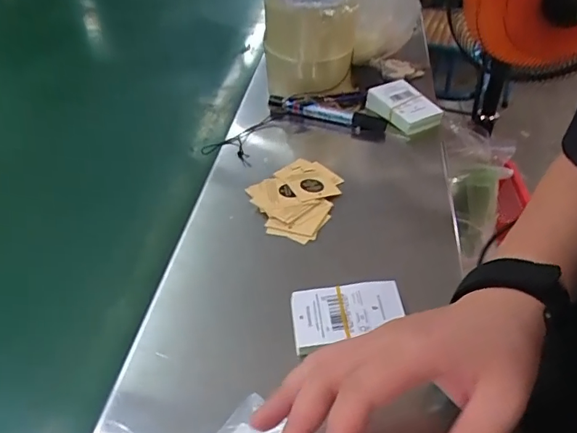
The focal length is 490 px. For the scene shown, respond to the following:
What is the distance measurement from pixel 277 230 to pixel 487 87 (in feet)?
2.255

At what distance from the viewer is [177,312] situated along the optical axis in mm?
848

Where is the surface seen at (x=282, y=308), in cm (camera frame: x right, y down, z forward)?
(-1.0, 16.0, 84.6)

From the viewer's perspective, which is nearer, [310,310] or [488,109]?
[310,310]

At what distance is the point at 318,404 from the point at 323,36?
421 mm

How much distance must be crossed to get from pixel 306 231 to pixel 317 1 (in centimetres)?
26.3

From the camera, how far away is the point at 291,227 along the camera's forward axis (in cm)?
43.0

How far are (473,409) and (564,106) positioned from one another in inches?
65.58

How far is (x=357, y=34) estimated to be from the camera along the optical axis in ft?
1.895

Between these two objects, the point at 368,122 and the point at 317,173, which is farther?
the point at 368,122

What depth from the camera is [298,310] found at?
35.4 centimetres

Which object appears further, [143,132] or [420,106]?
[143,132]

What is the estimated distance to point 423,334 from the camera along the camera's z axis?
9.10 inches

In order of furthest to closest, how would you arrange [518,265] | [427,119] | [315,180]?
1. [427,119]
2. [315,180]
3. [518,265]

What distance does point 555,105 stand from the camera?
1.578 metres

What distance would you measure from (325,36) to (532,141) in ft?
4.435

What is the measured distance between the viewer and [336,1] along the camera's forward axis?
0.534 metres

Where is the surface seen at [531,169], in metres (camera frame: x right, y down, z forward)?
(0.842, -0.165, 1.655)

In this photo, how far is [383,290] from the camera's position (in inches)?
14.17

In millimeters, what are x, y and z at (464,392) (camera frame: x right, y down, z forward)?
(81, 81, 219)

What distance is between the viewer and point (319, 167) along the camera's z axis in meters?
0.491

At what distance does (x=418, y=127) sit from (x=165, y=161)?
99.5 cm

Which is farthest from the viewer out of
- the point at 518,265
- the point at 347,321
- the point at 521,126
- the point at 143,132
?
the point at 521,126
